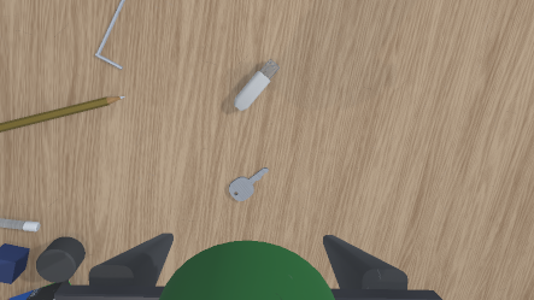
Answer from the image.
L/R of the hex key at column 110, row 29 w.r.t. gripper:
Left
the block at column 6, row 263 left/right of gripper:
Left
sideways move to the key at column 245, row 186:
0.3 cm to the left
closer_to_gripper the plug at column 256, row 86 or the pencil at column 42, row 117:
The plug
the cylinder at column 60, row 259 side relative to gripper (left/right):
Left
